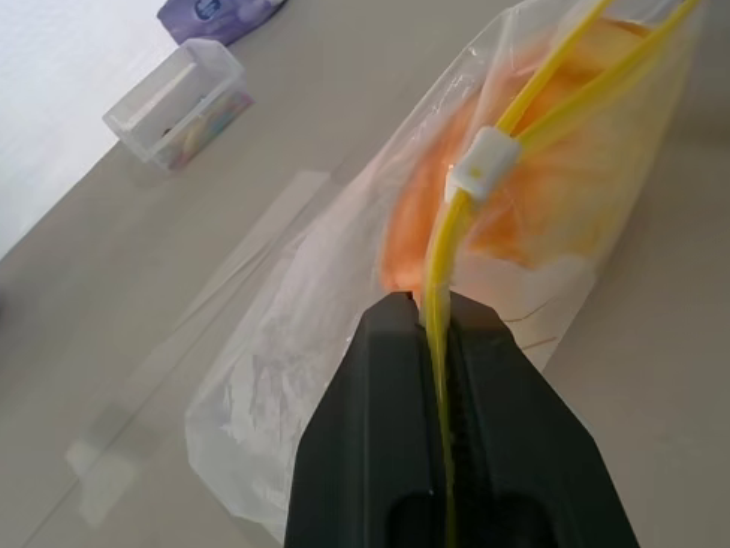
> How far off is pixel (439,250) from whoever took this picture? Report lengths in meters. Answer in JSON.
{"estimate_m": 0.084}
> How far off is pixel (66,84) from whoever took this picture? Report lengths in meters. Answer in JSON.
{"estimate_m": 0.787}
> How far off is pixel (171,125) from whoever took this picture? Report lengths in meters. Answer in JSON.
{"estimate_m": 0.520}
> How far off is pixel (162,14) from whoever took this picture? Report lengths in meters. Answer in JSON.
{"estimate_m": 0.692}
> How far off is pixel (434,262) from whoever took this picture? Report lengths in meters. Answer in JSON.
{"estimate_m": 0.084}
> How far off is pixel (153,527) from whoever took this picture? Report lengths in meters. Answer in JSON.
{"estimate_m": 0.213}
